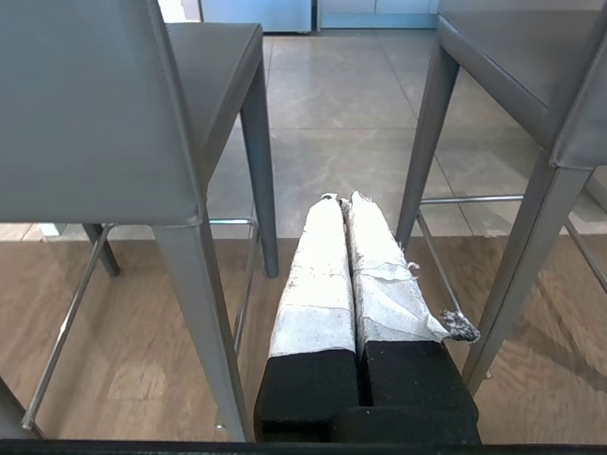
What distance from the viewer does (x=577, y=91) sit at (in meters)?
0.36

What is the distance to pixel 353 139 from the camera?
146.0 cm

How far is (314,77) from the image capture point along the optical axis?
186.1 centimetres

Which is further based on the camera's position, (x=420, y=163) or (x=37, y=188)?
(x=420, y=163)

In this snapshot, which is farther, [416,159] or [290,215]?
[290,215]

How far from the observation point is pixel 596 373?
2.589 ft

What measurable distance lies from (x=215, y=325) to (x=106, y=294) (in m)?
0.62

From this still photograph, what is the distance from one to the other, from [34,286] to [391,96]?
56.07 inches

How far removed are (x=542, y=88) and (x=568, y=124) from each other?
0.220ft

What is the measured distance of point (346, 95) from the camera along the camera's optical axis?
1.72 meters

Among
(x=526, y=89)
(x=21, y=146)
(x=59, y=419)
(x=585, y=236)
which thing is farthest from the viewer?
(x=585, y=236)

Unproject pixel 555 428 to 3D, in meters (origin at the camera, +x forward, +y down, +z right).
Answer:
(0.714, 0.359, 0.451)

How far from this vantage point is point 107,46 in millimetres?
231

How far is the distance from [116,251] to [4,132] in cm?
81.3

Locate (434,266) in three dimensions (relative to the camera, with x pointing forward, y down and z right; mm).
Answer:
(1002, 96, 323)

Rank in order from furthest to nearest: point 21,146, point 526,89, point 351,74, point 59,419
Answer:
point 351,74 > point 59,419 > point 526,89 > point 21,146

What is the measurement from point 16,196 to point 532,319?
0.95 meters

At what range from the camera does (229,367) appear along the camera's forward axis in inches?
19.20

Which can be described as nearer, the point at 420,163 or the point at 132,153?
the point at 132,153

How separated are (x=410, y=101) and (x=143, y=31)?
1.59 metres

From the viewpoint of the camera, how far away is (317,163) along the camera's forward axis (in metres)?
1.35

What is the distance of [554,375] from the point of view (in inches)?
30.95

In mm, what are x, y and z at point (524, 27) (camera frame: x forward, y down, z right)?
(572, -281, 311)
